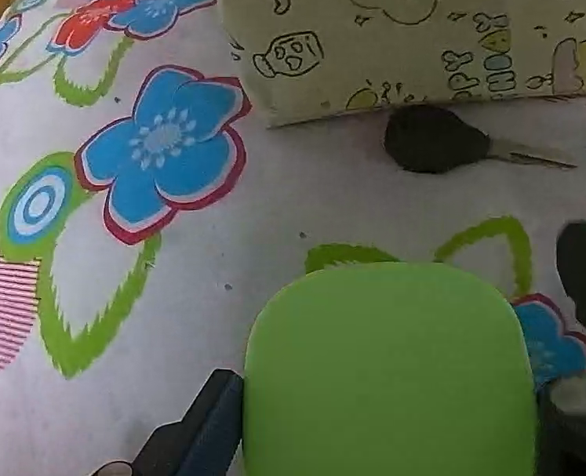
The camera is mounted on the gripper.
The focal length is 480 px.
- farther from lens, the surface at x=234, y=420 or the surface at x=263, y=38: the surface at x=263, y=38
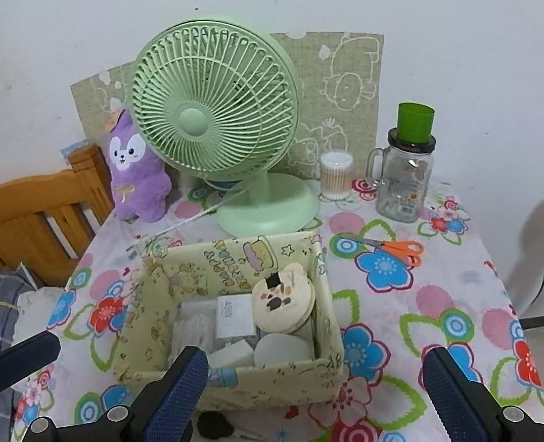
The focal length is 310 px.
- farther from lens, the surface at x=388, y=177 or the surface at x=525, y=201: the surface at x=525, y=201
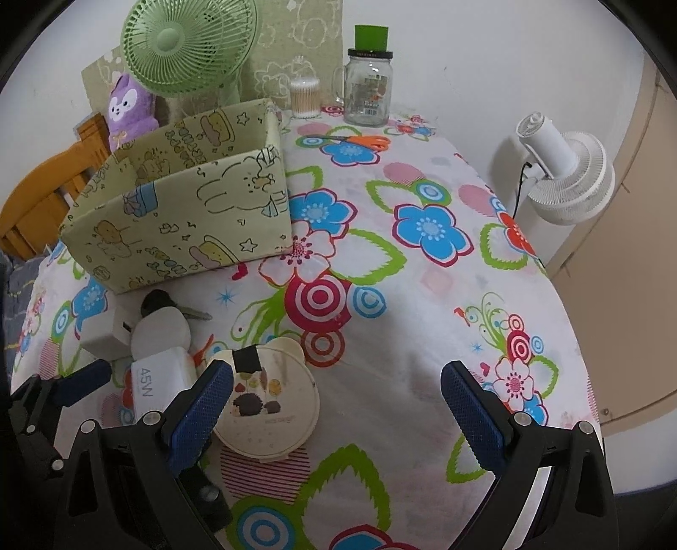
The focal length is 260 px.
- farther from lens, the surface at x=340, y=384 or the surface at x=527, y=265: the surface at x=527, y=265
